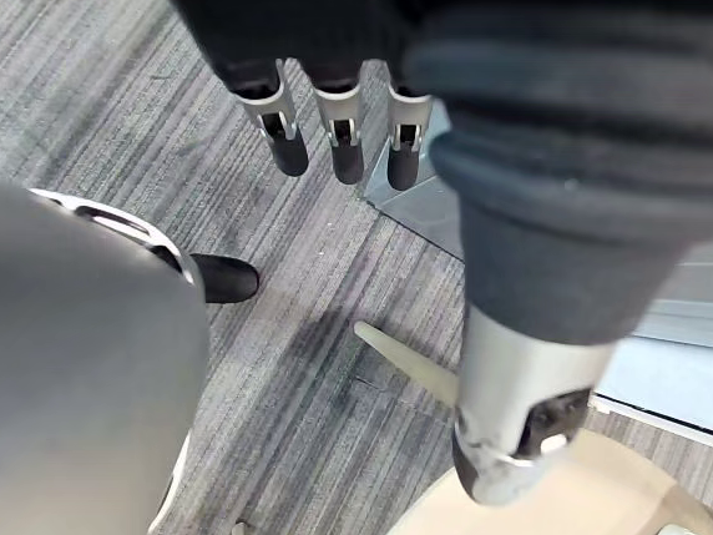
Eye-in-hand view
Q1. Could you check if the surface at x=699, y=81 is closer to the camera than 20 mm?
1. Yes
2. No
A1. 2. No

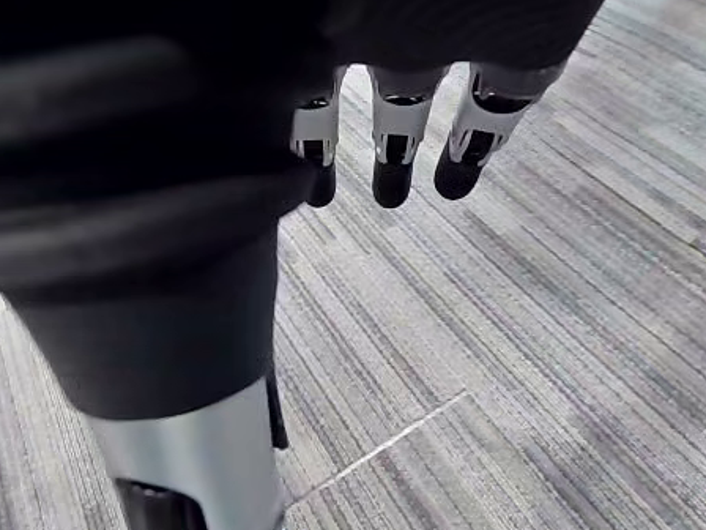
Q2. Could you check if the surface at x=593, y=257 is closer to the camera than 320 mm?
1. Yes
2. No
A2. 2. No

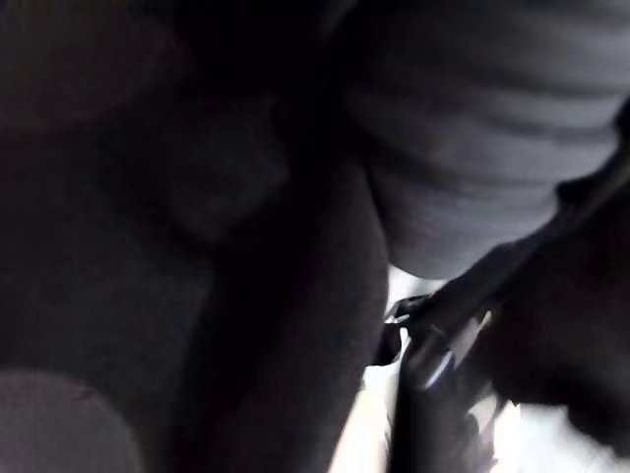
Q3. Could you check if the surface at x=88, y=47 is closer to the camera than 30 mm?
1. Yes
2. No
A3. 2. No

